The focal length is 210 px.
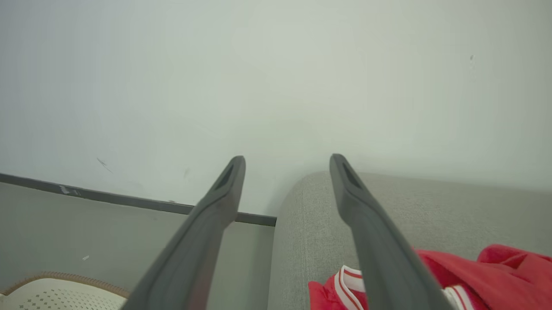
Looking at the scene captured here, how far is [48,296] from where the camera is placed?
383mm

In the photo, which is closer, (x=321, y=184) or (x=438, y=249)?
(x=438, y=249)

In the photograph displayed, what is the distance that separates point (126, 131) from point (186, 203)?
259 mm

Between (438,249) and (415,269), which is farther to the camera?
(438,249)

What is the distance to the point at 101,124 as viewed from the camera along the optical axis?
1.684 feet

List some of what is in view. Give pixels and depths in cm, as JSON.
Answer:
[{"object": "seat", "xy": [302, 241], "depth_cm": 30.4}]

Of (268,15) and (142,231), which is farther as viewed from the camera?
(142,231)

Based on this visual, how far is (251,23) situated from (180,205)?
1.779 feet

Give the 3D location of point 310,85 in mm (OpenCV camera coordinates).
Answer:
(64, -129, 402)

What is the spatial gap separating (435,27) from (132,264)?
80.8 centimetres

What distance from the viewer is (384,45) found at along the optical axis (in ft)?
1.132

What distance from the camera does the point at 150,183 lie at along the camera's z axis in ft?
2.005

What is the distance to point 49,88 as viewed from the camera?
469 mm

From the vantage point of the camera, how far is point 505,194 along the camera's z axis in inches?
14.68

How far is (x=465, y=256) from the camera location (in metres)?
0.257

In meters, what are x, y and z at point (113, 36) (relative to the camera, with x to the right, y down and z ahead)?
(-0.313, -0.223, 0.392)

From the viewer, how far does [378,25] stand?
1.079 ft

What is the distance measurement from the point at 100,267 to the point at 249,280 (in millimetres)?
378
